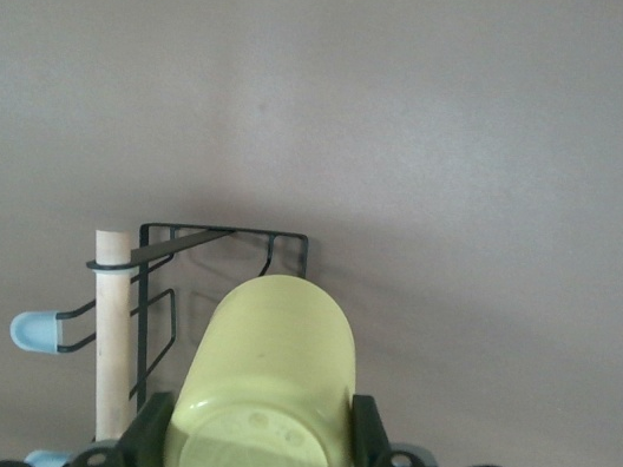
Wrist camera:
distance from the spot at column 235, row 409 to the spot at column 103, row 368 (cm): 8.6
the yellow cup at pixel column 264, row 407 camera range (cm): 13.0
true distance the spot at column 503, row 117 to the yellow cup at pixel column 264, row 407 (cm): 28.2
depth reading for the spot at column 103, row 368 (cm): 18.6
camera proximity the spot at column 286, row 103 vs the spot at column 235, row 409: spot at column 235, row 409
